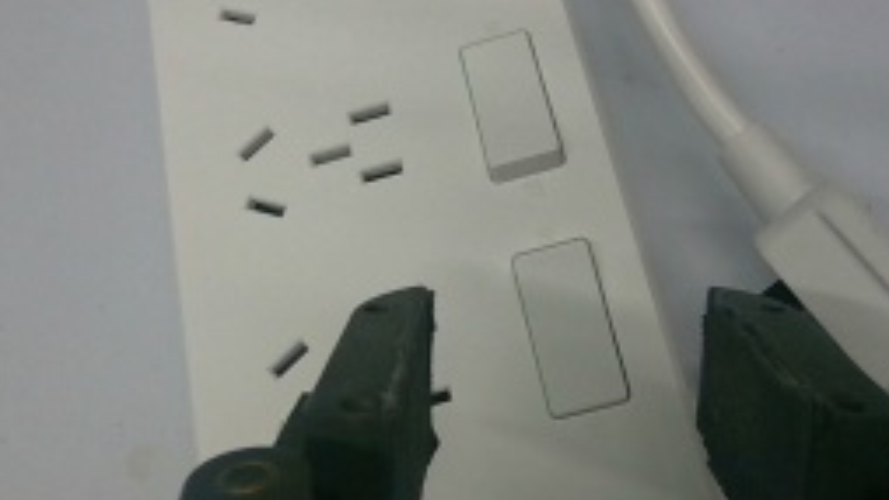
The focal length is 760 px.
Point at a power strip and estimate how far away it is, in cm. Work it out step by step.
Pixel: (390, 162)
Opposite edges: (182, 306), (620, 196)
Size in the image = sqrt((620 - 182)^2 + (306 - 196)^2) = 452 px
Physical size: about 8.3 cm
Depth = focal length * physical size / size in the image = 760 * 8.3 / 452 = 14.0 cm
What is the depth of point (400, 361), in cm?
8.3
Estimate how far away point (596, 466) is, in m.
0.12
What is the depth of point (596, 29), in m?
0.17
